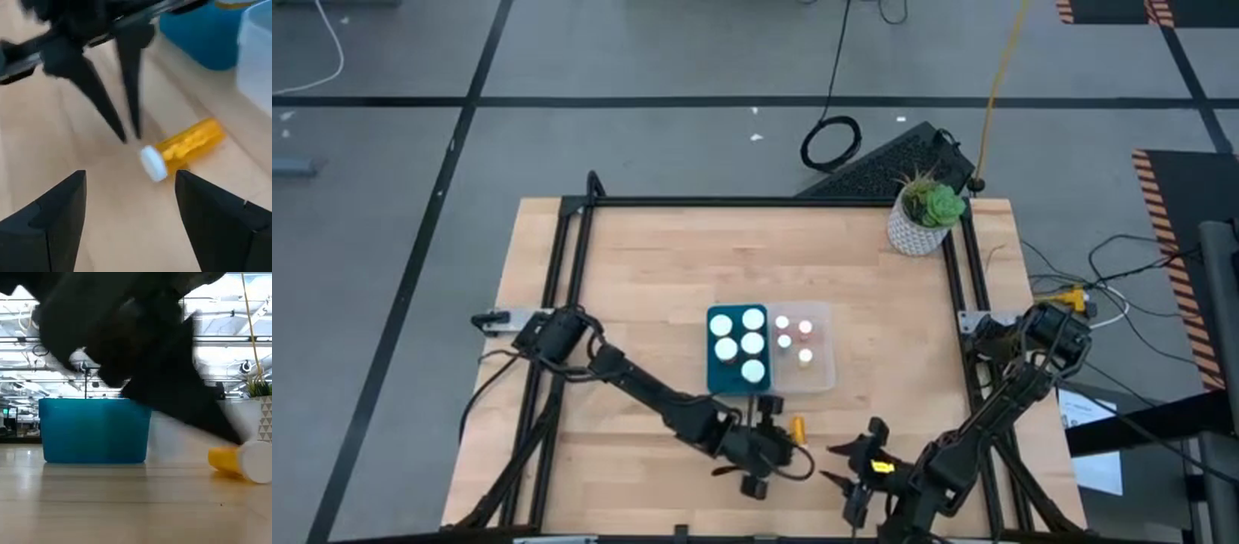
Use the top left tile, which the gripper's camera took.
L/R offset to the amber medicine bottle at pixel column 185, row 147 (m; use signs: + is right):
+0.048
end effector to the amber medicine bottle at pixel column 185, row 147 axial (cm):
7.4
